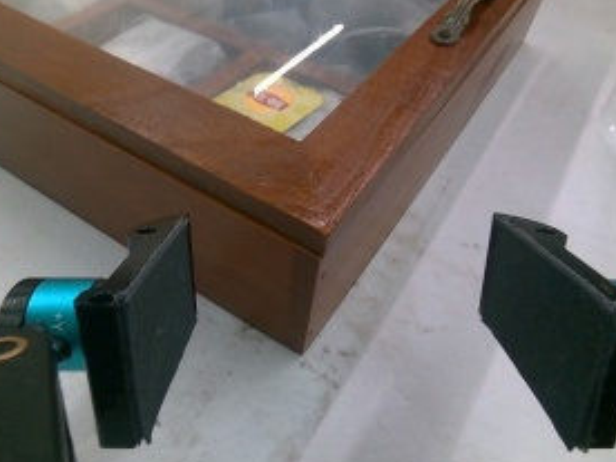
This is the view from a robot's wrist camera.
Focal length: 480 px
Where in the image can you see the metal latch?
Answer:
(460, 10)
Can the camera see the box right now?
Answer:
Yes
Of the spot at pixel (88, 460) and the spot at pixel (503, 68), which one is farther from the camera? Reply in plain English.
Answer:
The farther one is the spot at pixel (503, 68).
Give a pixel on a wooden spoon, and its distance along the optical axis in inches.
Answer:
I don't see any wooden spoon in this image.
